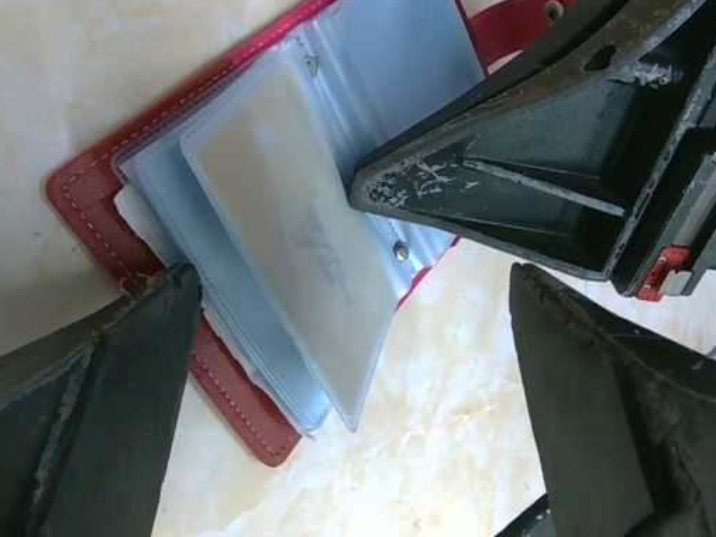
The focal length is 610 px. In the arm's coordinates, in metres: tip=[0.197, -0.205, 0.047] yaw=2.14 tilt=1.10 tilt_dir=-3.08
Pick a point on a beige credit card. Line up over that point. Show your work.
Beige credit card: at (257, 148)
Spot straight below the gripper: (307, 272)
Error right in the picture ~ -0.016 m
Error up in the picture ~ 0.032 m
Picture right, in the arm's axes = (cos(yaw), sin(yaw)) = (cos(2.14), sin(2.14)) = (-0.539, 0.842)
Picture up, in the arm's axes = (-sin(yaw), cos(yaw)) = (-0.842, -0.539)
Move = error right * picture right + error up * picture up = -0.016 * (-0.539, 0.842) + 0.032 * (-0.842, -0.539) = (-0.018, -0.031) m
New position = tip + move = (0.197, -0.205) + (-0.018, -0.031) = (0.179, -0.236) m
Length of the move = sqrt((-0.018)**2 + (-0.031)**2) = 0.036 m
Lined up before the move (within 0.02 m)? 0.036 >= 0.02, so no
